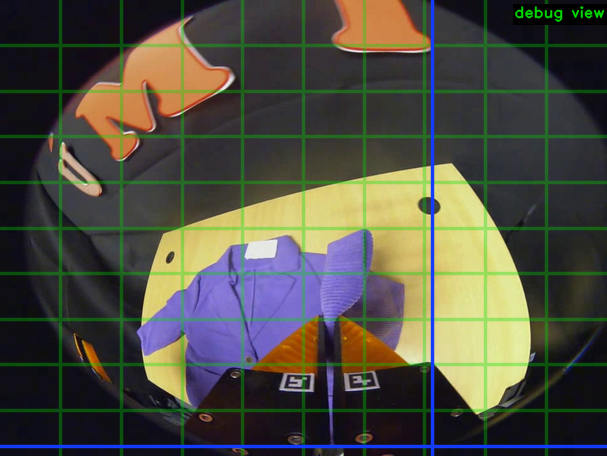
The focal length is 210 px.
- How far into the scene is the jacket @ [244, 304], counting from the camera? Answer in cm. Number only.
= 41.0
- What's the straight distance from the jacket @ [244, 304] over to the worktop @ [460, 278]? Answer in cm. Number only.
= 44.5
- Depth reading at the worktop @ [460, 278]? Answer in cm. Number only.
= 28.3
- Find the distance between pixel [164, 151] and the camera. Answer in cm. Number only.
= 33.2
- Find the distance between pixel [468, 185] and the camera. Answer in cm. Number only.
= 39.9
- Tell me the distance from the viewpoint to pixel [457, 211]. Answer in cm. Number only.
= 37.4
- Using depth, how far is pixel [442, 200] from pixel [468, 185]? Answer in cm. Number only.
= 11.3
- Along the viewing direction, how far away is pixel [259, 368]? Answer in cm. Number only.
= 7.6
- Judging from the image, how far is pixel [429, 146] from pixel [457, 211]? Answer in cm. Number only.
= 18.7
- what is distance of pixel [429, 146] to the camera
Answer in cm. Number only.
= 38.7
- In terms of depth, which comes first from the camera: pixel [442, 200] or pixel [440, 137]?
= pixel [440, 137]
